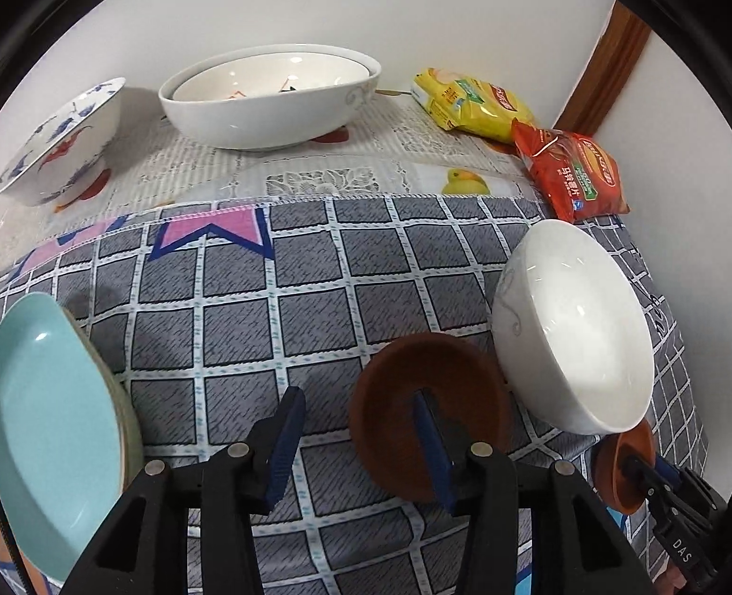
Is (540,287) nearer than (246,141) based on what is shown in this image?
Yes

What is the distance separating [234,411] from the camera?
0.389ft

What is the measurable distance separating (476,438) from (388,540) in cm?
6.2

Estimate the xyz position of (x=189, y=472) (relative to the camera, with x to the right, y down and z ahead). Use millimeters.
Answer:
(-53, 51, 63)

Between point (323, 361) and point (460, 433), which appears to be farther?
point (323, 361)

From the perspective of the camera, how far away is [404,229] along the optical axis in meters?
0.188

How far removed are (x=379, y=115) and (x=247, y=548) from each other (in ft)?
1.141

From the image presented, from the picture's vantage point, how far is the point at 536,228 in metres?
0.132

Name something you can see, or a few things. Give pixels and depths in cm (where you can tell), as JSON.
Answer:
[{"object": "turquoise plate", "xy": [47, 432]}, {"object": "blue-and-red painted bowl", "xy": [57, 144]}, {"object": "tablecloth", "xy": [317, 285], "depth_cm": 15.8}]

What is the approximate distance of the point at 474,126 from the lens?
266mm

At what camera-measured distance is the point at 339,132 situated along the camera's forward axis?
245mm

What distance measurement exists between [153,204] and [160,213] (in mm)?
33

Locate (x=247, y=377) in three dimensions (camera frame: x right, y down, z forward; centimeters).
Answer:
(-5.7, 3.8, 12.8)

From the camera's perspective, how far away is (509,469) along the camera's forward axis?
0.062 metres

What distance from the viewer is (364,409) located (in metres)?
0.106

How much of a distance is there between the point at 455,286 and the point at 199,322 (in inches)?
5.85

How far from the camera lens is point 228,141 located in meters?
0.176

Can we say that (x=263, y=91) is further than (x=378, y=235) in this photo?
Yes
